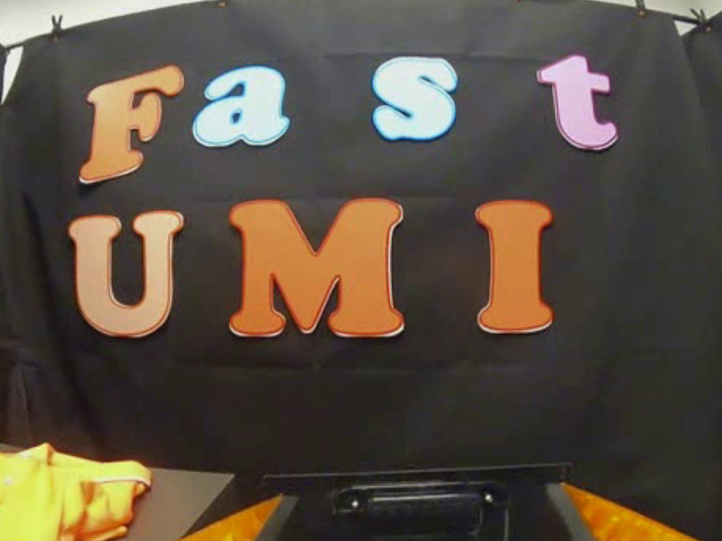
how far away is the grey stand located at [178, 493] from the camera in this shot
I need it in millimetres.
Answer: about 511 millimetres
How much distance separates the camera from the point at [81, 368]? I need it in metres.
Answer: about 1.188 metres
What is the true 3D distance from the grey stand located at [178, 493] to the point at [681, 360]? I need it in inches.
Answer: about 43.3 inches
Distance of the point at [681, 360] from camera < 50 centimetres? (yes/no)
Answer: no
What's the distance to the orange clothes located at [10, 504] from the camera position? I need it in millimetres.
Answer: about 330 millimetres
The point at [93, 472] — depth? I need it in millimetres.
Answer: about 458 millimetres
